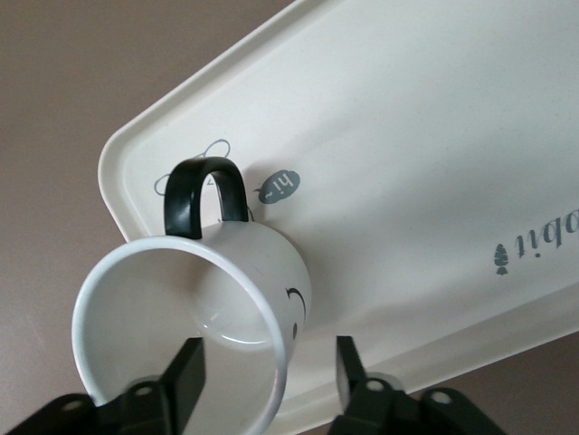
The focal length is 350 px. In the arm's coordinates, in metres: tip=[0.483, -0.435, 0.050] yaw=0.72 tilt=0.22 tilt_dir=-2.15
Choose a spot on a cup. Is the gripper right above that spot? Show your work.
Cup: pixel (129, 326)
Spot straight below the gripper: (294, 308)
Offset right in the picture ≈ -0.069 m
Offset up in the picture ≈ 0.010 m (measured in the arm's xy plane; from this camera angle, the point appears below the landing spot)
Picture right, in the arm's axes = (cos(yaw), sin(yaw)) = (cos(0.72), sin(0.72)) = (0.752, 0.659)
Picture up, in the arm's axes = (-sin(yaw), cos(yaw)) = (-0.659, 0.752)
Move = offset right × picture right + offset up × picture up = -0.069 × (0.752, 0.659) + 0.010 × (-0.659, 0.752) = (-0.058, -0.038) m
Goal = tip + move = (0.483, -0.435) + (-0.058, -0.038) = (0.425, -0.473) m
Distance to move = √((-0.058)² + (-0.038)²) = 0.069 m
Lined up (within 0.02 m)? 0.069 ≥ 0.02, so no
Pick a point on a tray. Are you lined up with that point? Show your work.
Tray: pixel (399, 135)
Spot straight below the gripper: (294, 308)
Offset right in the picture ≈ 0.059 m
Offset up in the picture ≈ 0.102 m
Picture right, in the arm's axes = (cos(yaw), sin(yaw)) = (cos(0.72), sin(0.72)) = (0.752, 0.659)
Picture up, in the arm's axes = (-sin(yaw), cos(yaw)) = (-0.659, 0.752)
Move = offset right × picture right + offset up × picture up = 0.059 × (0.752, 0.659) + 0.102 × (-0.659, 0.752) = (-0.023, 0.116) m
Goal = tip + move = (0.483, -0.435) + (-0.023, 0.116) = (0.460, -0.319) m
Distance to move = √((-0.023)² + 0.116²) = 0.118 m
Lined up (within 0.02 m)? 0.118 ≥ 0.02, so no
